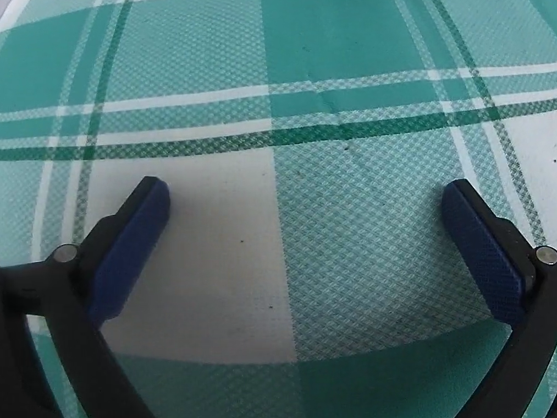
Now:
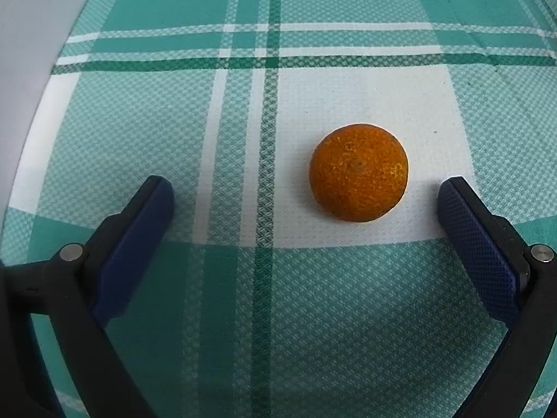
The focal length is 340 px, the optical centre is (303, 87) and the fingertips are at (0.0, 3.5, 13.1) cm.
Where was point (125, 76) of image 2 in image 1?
out of view
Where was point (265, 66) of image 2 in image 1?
[82, 157]
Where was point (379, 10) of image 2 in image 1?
[209, 73]
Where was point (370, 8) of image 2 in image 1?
[199, 72]
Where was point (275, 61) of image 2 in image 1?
[91, 152]
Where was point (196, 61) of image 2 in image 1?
[31, 151]
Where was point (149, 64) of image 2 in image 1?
[1, 153]
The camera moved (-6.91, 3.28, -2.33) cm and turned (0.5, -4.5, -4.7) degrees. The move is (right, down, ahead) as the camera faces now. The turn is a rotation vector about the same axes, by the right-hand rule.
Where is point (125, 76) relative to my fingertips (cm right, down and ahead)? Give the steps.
Match in image 1: out of view, so can't triangulate
Depth by eye ≈ 14.7 cm
Right of the camera ≈ -8.5 cm
Down from the camera ≈ -0.5 cm
From the fingertips = (right, down, depth) - fingertips = (-8.5, -0.5, 14.7) - (0.0, 3.5, 13.1) = (-8.5, -4.0, 1.6) cm
Between the fingers? no
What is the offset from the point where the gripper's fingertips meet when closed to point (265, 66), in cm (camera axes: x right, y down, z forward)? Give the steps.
Match in image 1: (82, 157)
Lens distortion: too large to triangulate
Depth by eye ≈ 14.9 cm
Right of the camera = (x - centre x) × depth / focal length = (265 - 303) × 14.9 / 340 = -1.7 cm
Down from the camera = (y - centre y) × depth / focal length = (66 - 87) × 14.9 / 340 = -0.9 cm
From the fingertips = (right, down, depth) - fingertips = (-1.7, -0.9, 14.9) - (0.0, 3.5, 13.1) = (-1.7, -4.4, 1.8) cm
Between the fingers? no
